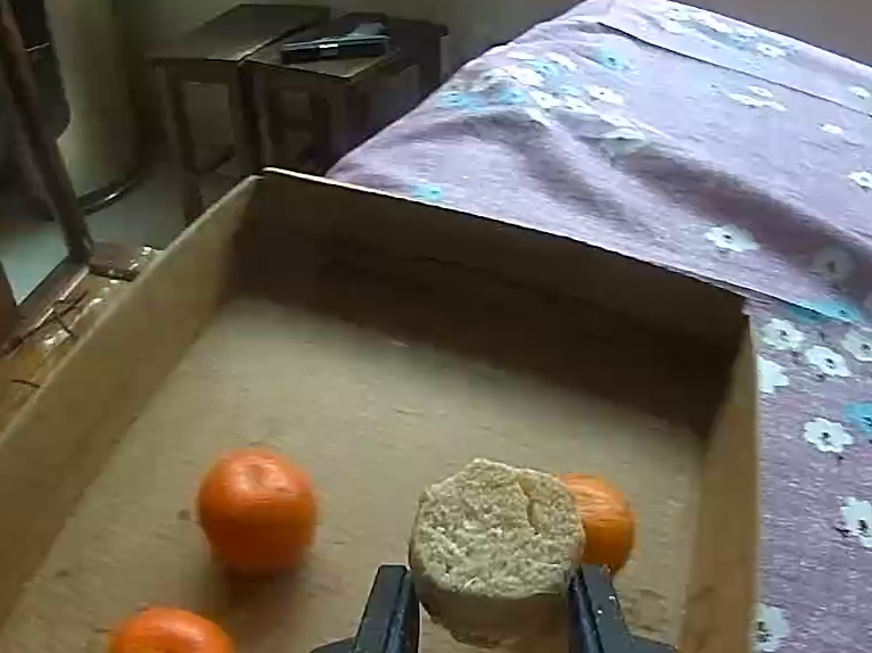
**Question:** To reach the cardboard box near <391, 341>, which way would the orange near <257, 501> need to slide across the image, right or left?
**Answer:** right

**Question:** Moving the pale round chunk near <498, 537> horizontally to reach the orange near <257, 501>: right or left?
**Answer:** left

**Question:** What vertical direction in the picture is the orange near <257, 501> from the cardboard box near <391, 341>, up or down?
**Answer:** down

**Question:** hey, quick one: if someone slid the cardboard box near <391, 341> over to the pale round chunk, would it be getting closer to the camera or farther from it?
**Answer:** closer

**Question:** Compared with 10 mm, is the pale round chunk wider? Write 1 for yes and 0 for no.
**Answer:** 1

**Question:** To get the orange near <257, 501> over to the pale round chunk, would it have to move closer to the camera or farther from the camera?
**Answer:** closer

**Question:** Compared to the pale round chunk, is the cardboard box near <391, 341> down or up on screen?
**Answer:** up

